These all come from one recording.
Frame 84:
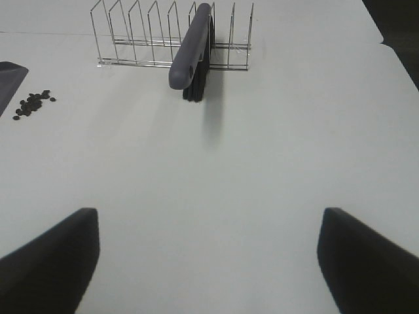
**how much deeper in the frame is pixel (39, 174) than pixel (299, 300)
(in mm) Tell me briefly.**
Around 120 mm deeper.

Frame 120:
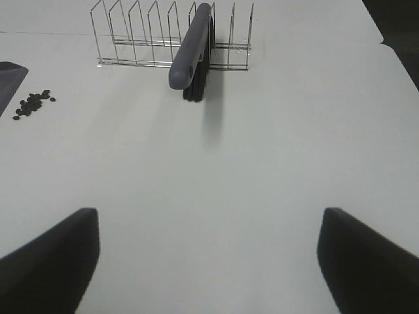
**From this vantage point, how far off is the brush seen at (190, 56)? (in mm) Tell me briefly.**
438 mm or so.

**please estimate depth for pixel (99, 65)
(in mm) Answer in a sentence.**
I'd say 654 mm.

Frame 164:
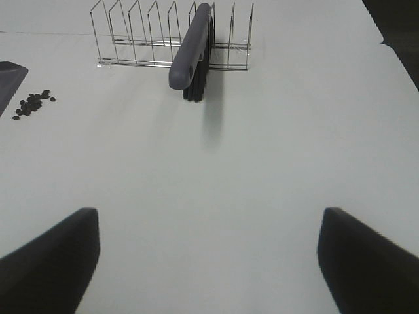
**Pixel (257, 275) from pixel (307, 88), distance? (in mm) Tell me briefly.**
Around 359 mm.

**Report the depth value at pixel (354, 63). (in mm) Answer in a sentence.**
The depth is 645 mm.

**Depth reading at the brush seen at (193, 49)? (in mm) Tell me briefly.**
Somewhere near 461 mm.

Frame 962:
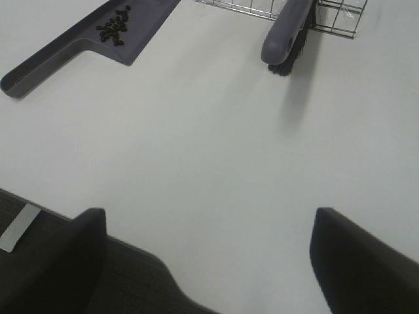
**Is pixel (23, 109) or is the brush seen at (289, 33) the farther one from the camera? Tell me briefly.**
Pixel (23, 109), I'd say.

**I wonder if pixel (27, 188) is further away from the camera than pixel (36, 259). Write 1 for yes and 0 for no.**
1

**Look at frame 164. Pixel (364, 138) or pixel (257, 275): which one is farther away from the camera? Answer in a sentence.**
The farther one is pixel (364, 138).

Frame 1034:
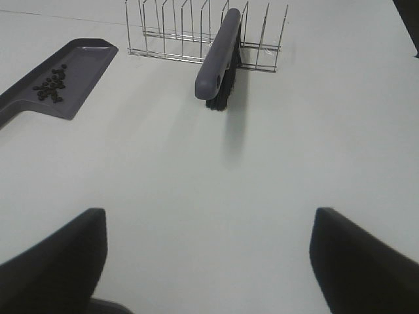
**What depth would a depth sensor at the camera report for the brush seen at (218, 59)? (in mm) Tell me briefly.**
416 mm, roughly.

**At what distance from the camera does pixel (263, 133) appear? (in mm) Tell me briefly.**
Maybe 510 mm.

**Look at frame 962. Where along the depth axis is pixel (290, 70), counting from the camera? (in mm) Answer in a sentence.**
It's about 510 mm away.

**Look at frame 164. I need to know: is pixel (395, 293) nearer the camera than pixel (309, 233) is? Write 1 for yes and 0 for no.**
1

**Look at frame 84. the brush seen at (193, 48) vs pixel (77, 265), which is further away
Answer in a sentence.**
The more distant is the brush seen at (193, 48).

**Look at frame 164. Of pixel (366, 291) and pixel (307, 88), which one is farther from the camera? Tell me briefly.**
Pixel (307, 88), by depth.

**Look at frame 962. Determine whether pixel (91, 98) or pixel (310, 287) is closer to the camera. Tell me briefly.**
Should be pixel (310, 287).

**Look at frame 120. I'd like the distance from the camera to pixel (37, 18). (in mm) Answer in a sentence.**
It's 799 mm away.

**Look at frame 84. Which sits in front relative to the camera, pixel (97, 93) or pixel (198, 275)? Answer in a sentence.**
Pixel (198, 275) is closer to the camera.

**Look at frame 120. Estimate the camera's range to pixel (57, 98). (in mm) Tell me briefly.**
Looks like 581 mm.

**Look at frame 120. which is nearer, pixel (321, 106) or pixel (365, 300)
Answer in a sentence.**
That would be pixel (365, 300).

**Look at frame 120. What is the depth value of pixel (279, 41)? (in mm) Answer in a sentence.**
It's 717 mm away.

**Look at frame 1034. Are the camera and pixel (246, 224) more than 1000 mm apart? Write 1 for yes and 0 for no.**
0

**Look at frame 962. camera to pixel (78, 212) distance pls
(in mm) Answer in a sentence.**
It's roughly 370 mm from the lens.

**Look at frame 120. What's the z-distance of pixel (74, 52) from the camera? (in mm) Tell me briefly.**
Somewhere near 689 mm.

